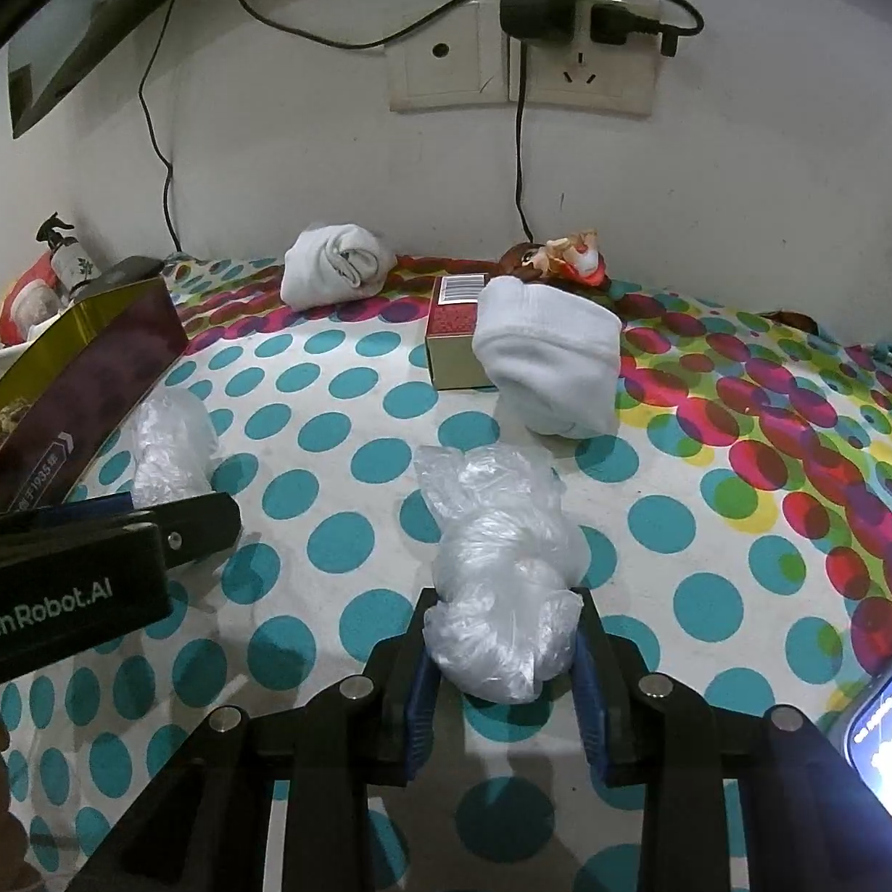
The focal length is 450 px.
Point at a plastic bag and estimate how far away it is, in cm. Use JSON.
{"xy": [499, 632], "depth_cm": 9.2}
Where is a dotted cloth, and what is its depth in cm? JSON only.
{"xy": [777, 511], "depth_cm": 14.8}
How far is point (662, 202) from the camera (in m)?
0.22
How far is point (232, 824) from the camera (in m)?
0.04
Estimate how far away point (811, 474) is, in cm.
16.0
